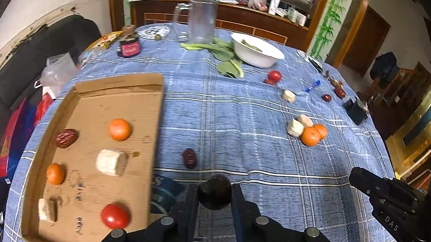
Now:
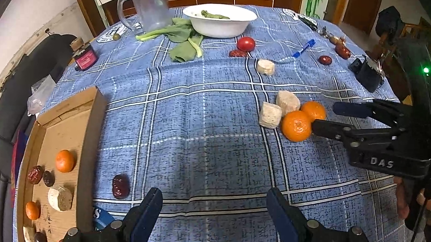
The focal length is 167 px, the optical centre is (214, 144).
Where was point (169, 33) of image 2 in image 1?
[212, 50]
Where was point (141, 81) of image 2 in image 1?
[197, 83]
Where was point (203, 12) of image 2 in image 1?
[243, 40]
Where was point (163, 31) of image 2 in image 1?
[208, 46]
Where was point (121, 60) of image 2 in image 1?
[169, 59]
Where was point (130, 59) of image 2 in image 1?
[178, 61]
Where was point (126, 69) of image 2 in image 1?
[178, 69]
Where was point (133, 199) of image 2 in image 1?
[202, 169]
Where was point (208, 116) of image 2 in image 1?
[255, 121]
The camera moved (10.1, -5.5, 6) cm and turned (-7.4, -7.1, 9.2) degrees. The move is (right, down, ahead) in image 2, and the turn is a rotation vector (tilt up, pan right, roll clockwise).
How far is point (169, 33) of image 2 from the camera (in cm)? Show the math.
In image 1: (212, 50)
Lens distortion: too large to triangulate
Depth by eye ≈ 30.7 cm
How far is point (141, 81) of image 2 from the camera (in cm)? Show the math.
In image 1: (197, 83)
Lens distortion: too large to triangulate
Depth by eye ≈ 24.5 cm
